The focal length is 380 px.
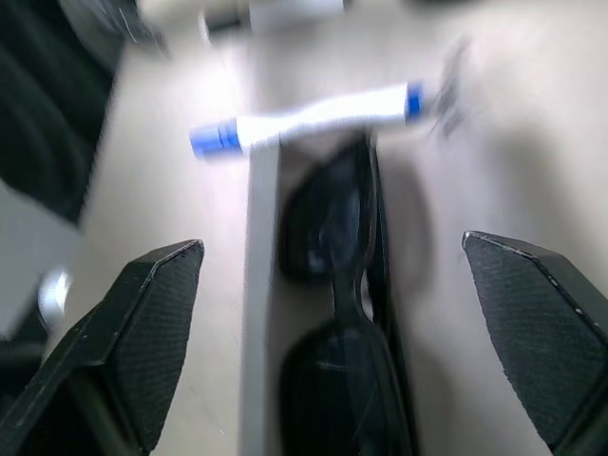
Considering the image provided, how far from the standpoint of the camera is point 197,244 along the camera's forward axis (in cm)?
10.0

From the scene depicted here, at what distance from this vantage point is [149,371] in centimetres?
6.8

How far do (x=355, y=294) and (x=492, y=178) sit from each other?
0.265 feet

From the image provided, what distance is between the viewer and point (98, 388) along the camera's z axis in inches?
2.30

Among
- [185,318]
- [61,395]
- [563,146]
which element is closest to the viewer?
[61,395]

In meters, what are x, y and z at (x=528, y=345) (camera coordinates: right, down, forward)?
(0.046, 0.024, 0.074)

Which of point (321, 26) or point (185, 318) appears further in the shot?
point (321, 26)

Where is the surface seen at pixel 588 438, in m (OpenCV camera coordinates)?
(0.048, 0.035, 0.062)

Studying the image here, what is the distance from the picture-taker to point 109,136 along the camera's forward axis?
26.4 cm

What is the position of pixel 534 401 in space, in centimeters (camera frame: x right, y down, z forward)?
(4.6, 3.4, 7.3)

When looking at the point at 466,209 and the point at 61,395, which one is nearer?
the point at 61,395

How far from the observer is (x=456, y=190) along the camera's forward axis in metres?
0.158

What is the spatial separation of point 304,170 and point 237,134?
0.055 meters

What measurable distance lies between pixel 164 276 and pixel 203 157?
15.4 centimetres

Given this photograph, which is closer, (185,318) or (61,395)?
(61,395)

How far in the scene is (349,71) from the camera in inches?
8.02

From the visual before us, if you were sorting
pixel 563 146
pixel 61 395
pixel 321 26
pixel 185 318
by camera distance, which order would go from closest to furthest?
pixel 61 395 < pixel 185 318 < pixel 563 146 < pixel 321 26

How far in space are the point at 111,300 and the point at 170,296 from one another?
0.013m

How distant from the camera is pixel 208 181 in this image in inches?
8.28

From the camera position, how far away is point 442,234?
0.154 m

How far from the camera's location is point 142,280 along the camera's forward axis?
0.071m

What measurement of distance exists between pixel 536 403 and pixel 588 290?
25 millimetres
